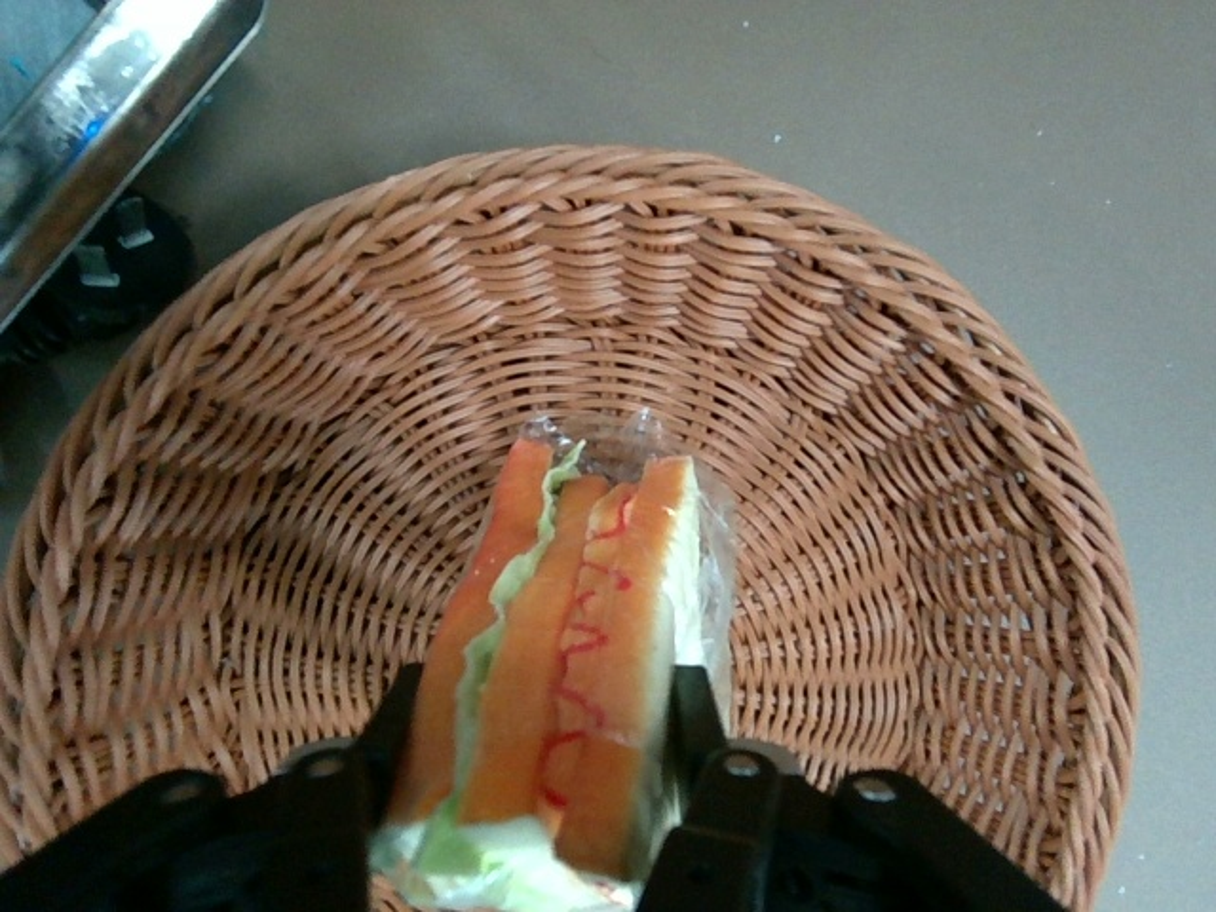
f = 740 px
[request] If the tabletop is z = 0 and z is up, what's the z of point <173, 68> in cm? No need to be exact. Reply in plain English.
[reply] Relative to the tabletop, the height of point <173, 68> is 8 centimetres.
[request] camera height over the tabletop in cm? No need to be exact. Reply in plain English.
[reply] The camera is 24 centimetres above the tabletop.
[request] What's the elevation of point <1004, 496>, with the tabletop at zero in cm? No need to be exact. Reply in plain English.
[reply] Relative to the tabletop, the height of point <1004, 496> is 5 centimetres.
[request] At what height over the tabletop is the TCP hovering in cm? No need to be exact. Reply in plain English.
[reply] To bring its tips level with the tabletop, the hand must descend 8 centimetres.
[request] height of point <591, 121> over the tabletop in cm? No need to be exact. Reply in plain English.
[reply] Relative to the tabletop, the height of point <591, 121> is 0 centimetres.
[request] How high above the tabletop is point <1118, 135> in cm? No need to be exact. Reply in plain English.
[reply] Measured up from the tabletop, point <1118, 135> is at 0 centimetres.
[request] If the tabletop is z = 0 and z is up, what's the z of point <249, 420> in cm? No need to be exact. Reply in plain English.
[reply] Measured up from the tabletop, point <249, 420> is at 3 centimetres.
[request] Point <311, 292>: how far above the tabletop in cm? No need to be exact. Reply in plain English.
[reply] Point <311, 292> is 5 centimetres above the tabletop.
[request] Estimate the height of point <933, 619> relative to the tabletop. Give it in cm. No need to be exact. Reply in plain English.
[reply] Measured up from the tabletop, point <933, 619> is at 2 centimetres.
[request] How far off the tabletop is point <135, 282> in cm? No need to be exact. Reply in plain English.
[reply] Relative to the tabletop, the height of point <135, 282> is 2 centimetres.
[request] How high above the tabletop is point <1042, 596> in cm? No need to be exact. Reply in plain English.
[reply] Point <1042, 596> is 5 centimetres above the tabletop.
